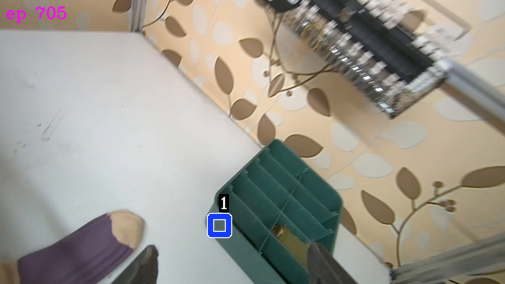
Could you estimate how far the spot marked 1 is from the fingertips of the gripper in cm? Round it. 28 cm.
